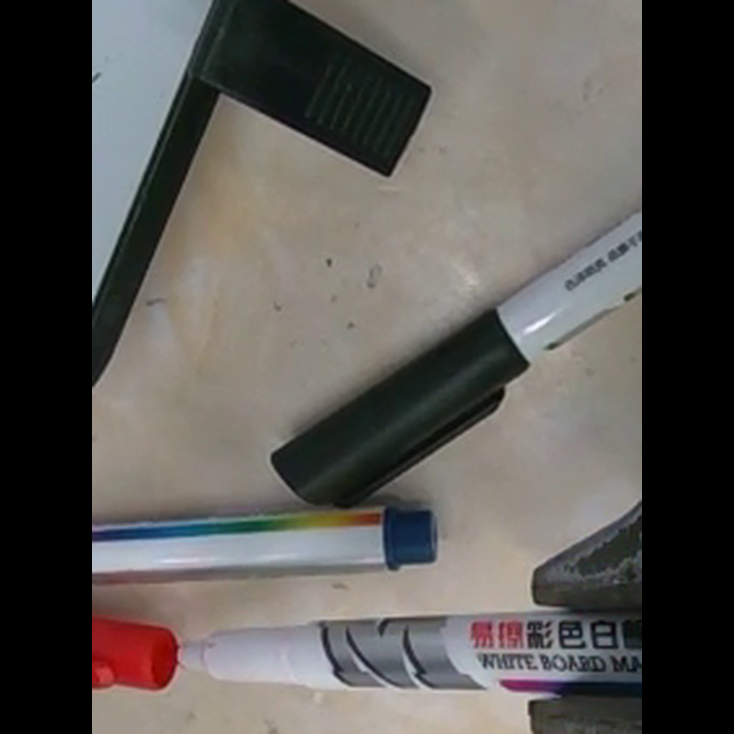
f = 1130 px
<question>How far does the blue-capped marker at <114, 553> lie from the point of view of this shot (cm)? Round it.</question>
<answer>18 centimeters or so.</answer>
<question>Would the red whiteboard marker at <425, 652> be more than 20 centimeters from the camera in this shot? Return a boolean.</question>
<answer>False</answer>
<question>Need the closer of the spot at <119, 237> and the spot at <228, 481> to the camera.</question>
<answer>That would be the spot at <119, 237>.</answer>
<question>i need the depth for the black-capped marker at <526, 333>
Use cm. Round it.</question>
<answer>The camera is 17 centimeters from the black-capped marker at <526, 333>.</answer>
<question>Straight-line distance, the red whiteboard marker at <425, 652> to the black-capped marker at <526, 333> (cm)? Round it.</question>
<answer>About 5 centimeters.</answer>
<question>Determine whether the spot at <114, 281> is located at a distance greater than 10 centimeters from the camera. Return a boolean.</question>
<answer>True</answer>
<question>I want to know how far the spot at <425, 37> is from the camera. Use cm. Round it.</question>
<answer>Depth: 18 centimeters.</answer>
